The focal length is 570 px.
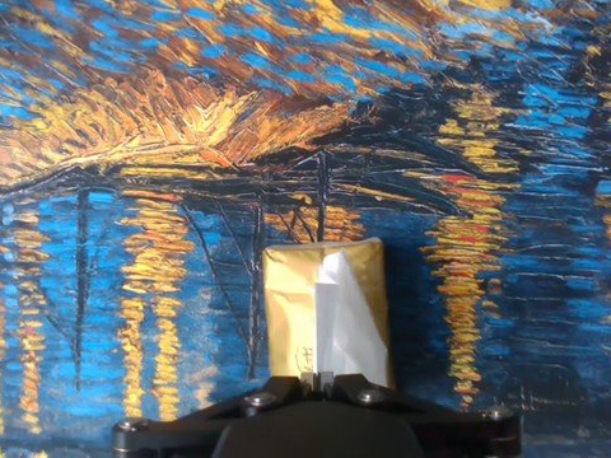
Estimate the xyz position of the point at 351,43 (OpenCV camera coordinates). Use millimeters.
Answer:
(38, -150, 463)

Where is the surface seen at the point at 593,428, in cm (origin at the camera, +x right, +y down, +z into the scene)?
(22.7, 15.7, 44.8)

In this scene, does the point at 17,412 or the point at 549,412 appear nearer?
the point at 549,412

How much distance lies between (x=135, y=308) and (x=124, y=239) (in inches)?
2.25

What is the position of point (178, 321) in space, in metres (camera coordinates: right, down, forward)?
(-0.103, 0.075, 0.476)

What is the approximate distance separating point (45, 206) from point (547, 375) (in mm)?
429

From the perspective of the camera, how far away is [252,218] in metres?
0.470

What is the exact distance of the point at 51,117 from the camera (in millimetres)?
484

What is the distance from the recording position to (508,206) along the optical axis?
45.3 cm

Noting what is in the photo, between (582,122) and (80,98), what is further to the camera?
(80,98)

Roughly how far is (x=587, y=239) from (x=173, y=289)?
334 mm

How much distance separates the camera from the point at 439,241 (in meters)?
0.458

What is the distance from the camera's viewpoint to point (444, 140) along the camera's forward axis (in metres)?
0.457

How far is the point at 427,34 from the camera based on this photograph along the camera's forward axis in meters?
0.457

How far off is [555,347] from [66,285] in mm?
398

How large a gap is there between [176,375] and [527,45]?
15.28 inches

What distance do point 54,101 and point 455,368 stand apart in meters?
0.393

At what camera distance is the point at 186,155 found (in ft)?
1.556

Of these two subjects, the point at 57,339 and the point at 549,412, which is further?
the point at 57,339

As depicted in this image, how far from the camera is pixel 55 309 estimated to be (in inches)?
19.09

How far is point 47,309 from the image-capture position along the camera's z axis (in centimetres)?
48.5
